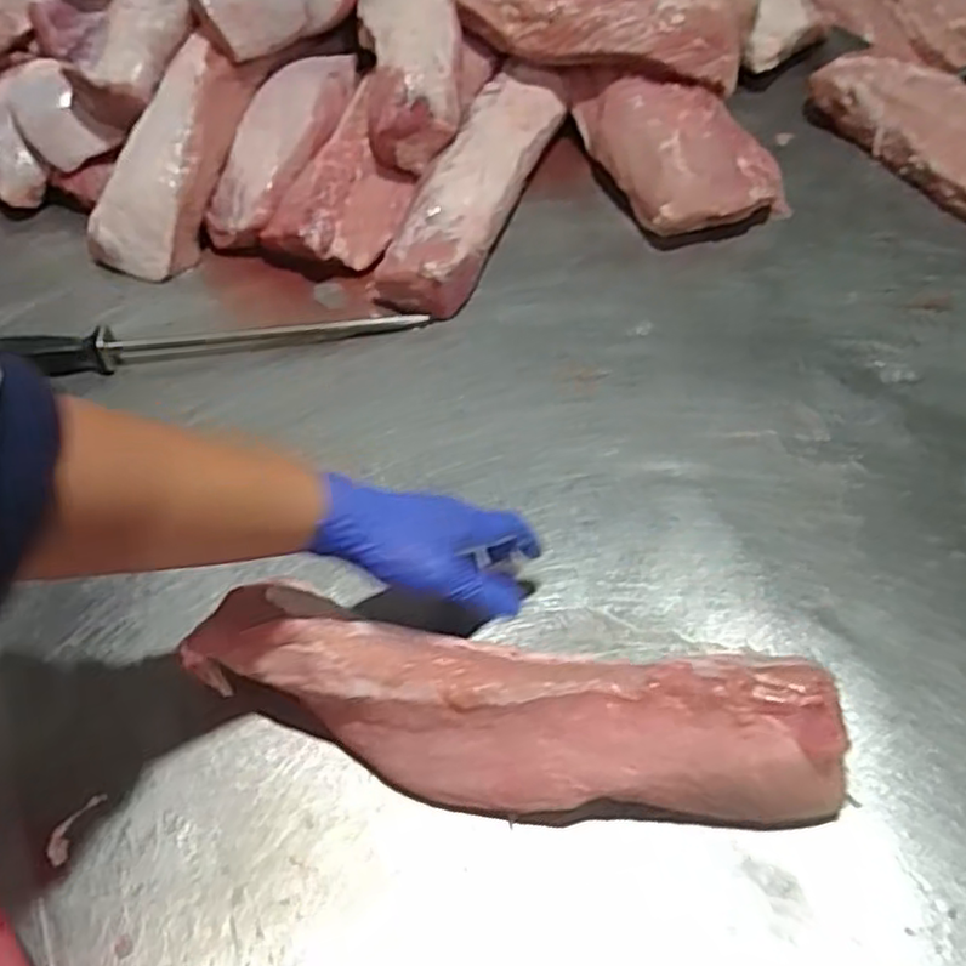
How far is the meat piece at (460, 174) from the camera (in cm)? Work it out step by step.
Edges: (536, 68), (407, 311)
True size ≈ 29.4 cm
Size in the image = √((536 − 407)² + (311 − 68)²) = 275 px
Focal length ≈ 840 px
Distance from the camera = focal length × true size ÷ size in the image = 840 × 29.4 ÷ 275 = 89.8 cm
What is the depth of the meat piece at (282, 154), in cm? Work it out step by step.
Edges: (351, 54), (216, 248)
True size ≈ 25.8 cm
Size in the image = √((351 − 216)² + (248 − 54)²) = 236 px
Distance from the camera = focal length × true size ÷ size in the image = 840 × 25.8 ÷ 236 = 91.8 cm
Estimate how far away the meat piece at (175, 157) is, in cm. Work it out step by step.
Edges: (228, 58), (126, 274)
True size ≈ 25.2 cm
Size in the image = √((228 − 126)² + (274 − 58)²) = 239 px
Distance from the camera = focal length × true size ÷ size in the image = 840 × 25.2 ÷ 239 = 88.6 cm
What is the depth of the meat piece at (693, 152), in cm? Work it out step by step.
Edges: (575, 70), (788, 212)
True size ≈ 27.8 cm
Size in the image = √((788 − 575)² + (212 − 70)²) = 256 px
Distance from the camera = focal length × true size ÷ size in the image = 840 × 27.8 ÷ 256 = 91.2 cm
